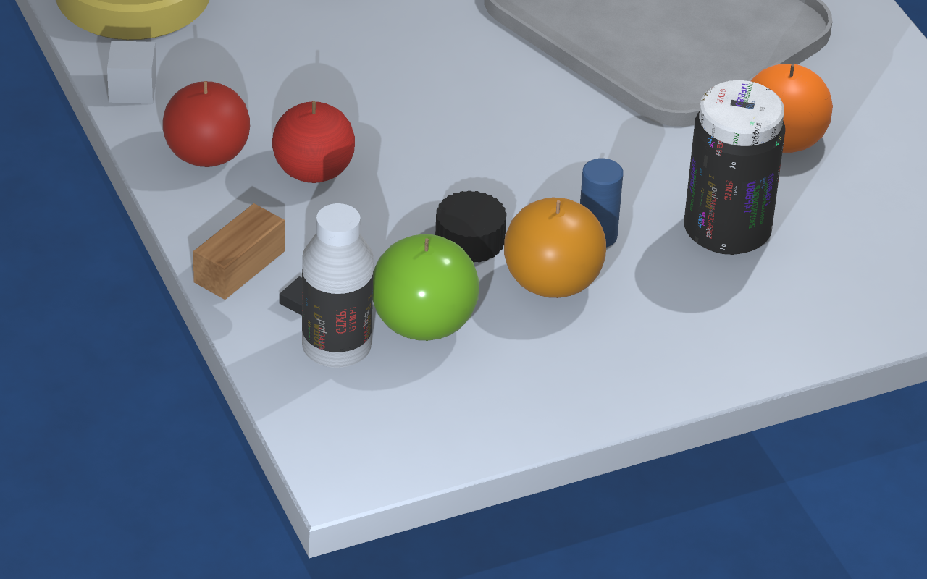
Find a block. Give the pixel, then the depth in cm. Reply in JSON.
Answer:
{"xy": [239, 251], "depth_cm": 233.4}

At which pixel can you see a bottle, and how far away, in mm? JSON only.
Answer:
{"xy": [337, 289], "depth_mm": 2246}

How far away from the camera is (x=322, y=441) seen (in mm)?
2242

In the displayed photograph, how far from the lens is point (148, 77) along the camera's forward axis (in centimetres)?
248.6

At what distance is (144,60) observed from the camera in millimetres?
2488

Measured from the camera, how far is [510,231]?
2.334 meters

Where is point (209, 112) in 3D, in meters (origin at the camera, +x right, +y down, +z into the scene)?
(-0.188, -0.131, 2.411)

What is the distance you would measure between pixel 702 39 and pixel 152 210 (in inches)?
18.73

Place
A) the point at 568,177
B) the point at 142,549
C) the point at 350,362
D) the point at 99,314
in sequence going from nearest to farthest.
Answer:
the point at 350,362 < the point at 568,177 < the point at 142,549 < the point at 99,314

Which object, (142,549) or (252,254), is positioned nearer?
(252,254)

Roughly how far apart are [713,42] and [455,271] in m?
0.407

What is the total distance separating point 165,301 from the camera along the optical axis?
3462 millimetres

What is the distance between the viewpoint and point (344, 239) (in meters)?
2.228

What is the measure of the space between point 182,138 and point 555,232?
302 millimetres

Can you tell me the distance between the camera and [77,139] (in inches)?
143.81

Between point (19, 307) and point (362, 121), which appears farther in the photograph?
point (19, 307)

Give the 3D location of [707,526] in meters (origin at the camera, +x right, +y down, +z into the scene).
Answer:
(0.244, 0.237, 3.248)

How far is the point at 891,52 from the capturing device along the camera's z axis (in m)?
2.584

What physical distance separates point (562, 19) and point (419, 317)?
410 millimetres
